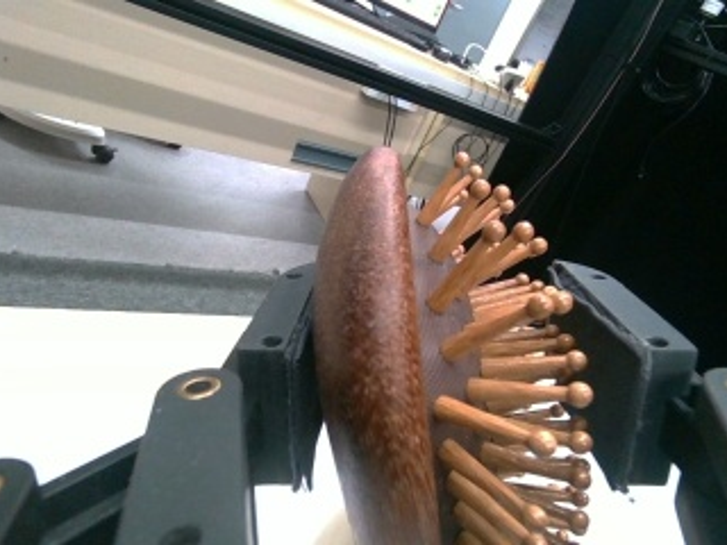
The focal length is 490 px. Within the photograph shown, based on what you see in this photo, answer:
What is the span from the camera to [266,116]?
1.29 metres

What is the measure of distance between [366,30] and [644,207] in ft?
2.84

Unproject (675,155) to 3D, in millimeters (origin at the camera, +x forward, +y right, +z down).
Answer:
(1208, 799, -299)

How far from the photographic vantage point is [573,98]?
1.23 meters

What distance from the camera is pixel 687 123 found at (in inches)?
46.91

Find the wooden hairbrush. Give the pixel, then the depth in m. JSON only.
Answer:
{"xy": [396, 375], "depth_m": 0.069}

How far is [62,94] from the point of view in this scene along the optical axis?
110.3 cm

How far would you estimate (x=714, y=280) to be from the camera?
1.10 meters

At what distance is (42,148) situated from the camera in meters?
1.57

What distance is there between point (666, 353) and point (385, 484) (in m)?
0.05

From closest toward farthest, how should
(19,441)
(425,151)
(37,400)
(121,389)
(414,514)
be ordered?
(414,514)
(19,441)
(37,400)
(121,389)
(425,151)

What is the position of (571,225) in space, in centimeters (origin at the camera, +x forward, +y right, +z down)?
(140.1, 60.7, -13.6)

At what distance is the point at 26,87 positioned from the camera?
1071 mm

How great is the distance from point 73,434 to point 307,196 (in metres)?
1.86

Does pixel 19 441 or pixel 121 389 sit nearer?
pixel 19 441

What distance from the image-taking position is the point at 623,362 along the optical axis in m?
0.08

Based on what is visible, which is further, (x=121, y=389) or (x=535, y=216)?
(x=535, y=216)
